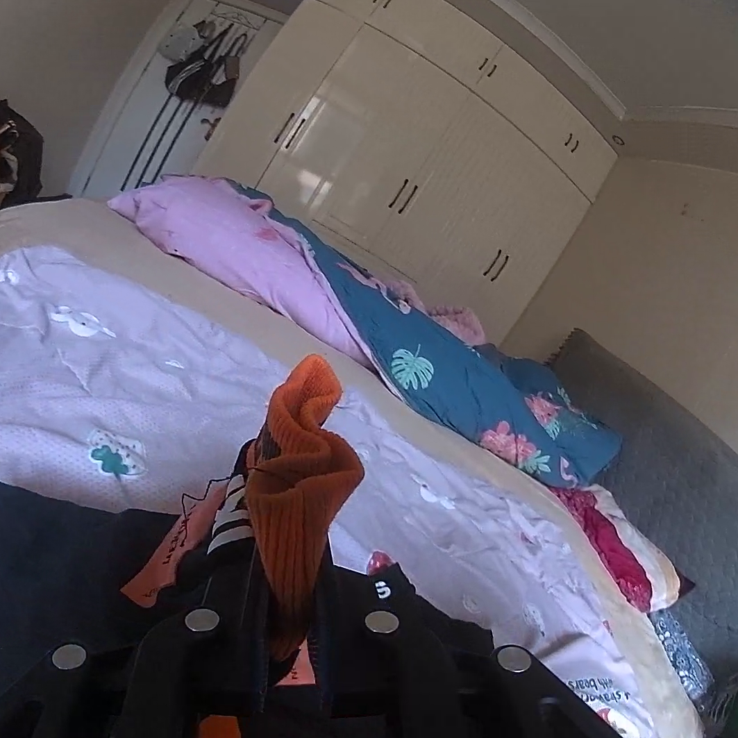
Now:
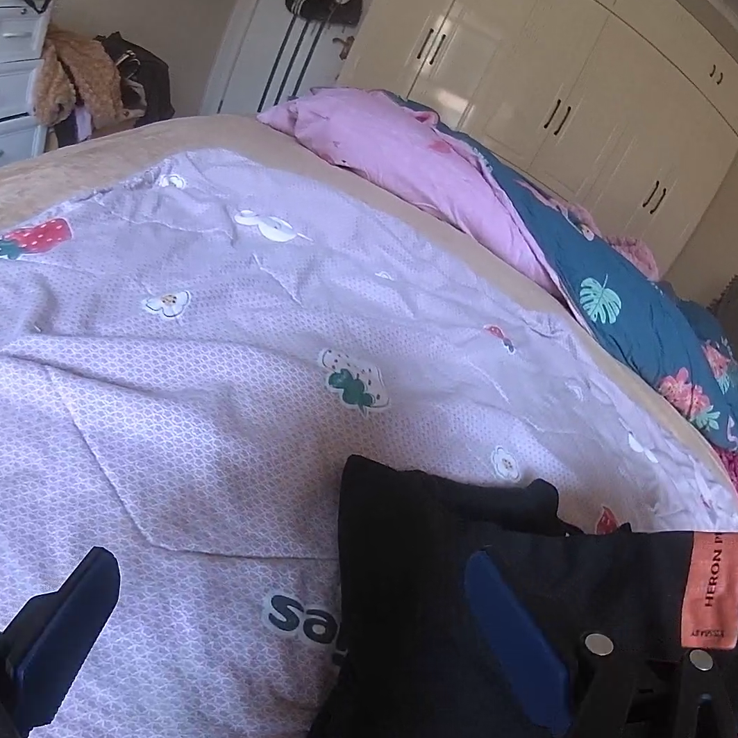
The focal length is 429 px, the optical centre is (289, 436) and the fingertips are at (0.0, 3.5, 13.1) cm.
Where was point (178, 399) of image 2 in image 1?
out of view
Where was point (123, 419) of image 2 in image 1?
out of view
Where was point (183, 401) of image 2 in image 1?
out of view
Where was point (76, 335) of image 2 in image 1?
out of view
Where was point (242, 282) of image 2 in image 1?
[42, 375]
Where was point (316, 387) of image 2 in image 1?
[81, 460]
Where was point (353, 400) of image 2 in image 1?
[110, 470]
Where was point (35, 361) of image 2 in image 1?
out of view
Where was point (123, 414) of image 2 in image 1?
out of view
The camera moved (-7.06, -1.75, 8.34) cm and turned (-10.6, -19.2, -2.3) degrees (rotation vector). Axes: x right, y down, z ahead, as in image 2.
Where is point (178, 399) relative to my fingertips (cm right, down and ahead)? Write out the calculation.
Match in image 1: out of view, so can't triangulate
Depth ≈ 22.9 cm
Right of the camera ≈ -6.1 cm
Down from the camera ≈ -2.0 cm
From the fingertips = (right, down, depth) − fingertips = (-6.1, -2.0, 22.9) − (0.0, 3.5, 13.1) = (-6.1, -5.5, 9.8) cm
Would the fingertips close on that exact spot? no
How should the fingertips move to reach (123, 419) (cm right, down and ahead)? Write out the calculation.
Match in image 1: out of view, so can't triangulate
Depth ≈ 21.2 cm
Right of the camera ≈ -8.7 cm
Down from the camera ≈ -0.9 cm
From the fingertips = (right, down, depth) − fingertips = (-8.7, -0.9, 21.2) − (0.0, 3.5, 13.1) = (-8.7, -4.4, 8.1) cm
Would the fingertips close on that exact spot? no
